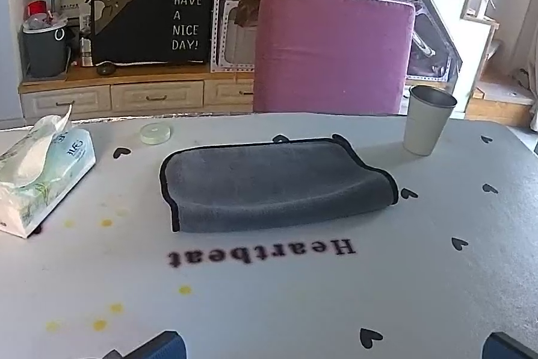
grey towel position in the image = (x=274, y=186)
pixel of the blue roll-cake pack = not in view
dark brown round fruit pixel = not in the image
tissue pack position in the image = (x=34, y=176)
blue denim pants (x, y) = not in view
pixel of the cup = (x=426, y=120)
